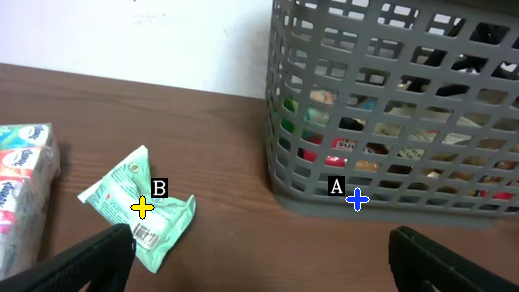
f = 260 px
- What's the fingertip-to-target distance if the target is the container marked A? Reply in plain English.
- The container marked A is located 24.7 centimeters from the end effector's fingertips.
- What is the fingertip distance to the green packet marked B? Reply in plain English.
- The gap from the gripper tips to the green packet marked B is around 20.0 centimeters.
